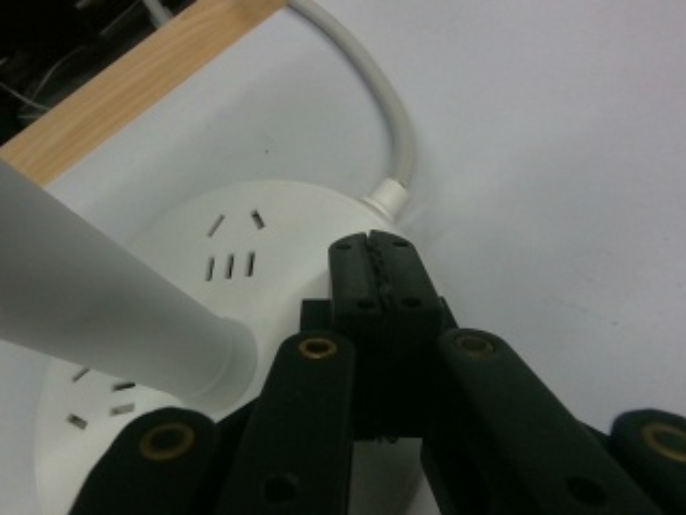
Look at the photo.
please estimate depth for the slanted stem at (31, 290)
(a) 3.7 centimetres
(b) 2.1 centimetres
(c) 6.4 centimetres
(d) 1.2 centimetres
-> (c)
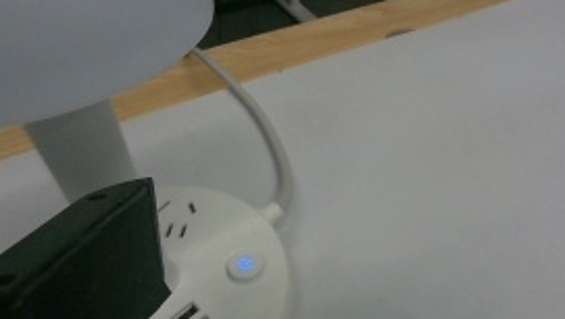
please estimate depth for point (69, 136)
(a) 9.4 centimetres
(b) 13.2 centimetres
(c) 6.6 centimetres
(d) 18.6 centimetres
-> (b)
